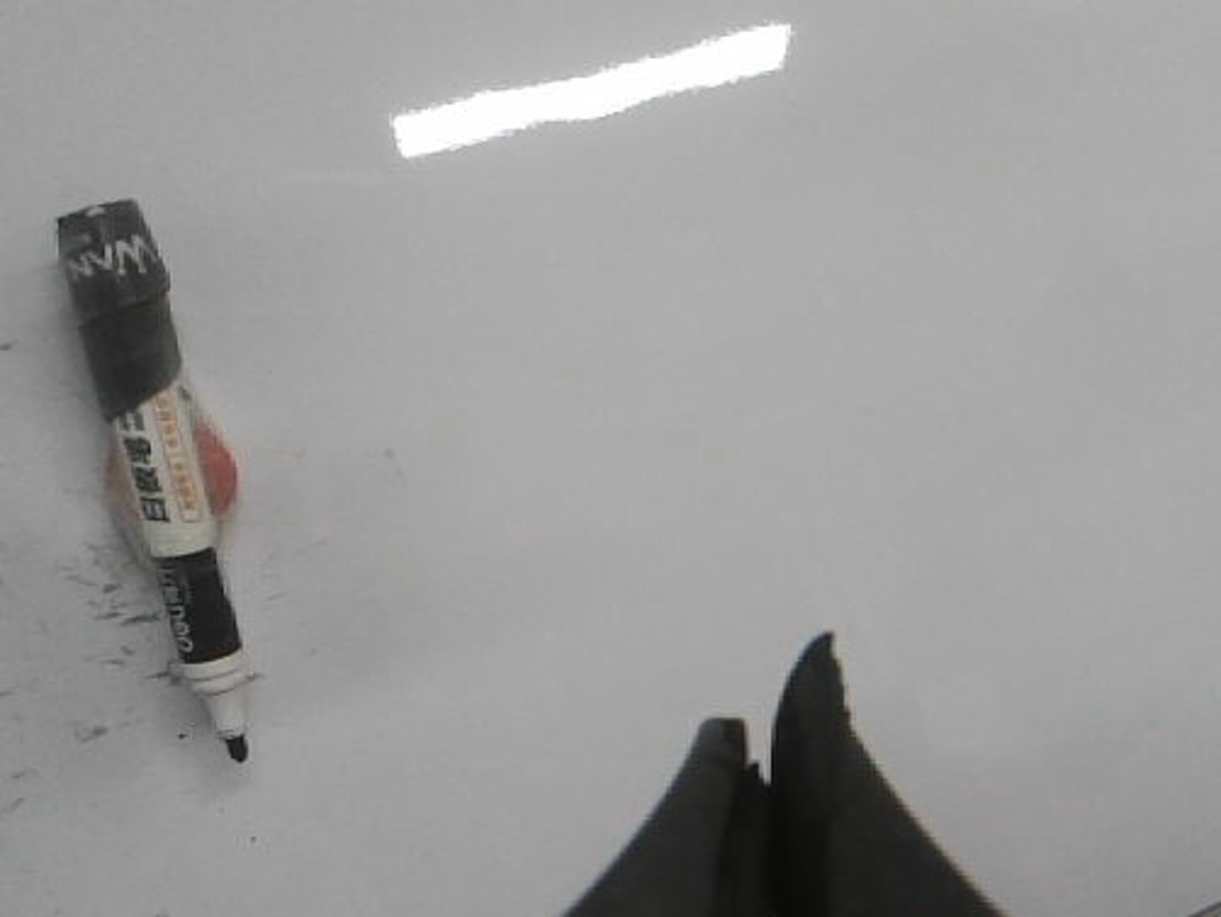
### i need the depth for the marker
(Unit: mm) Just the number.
266

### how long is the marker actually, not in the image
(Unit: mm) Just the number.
137

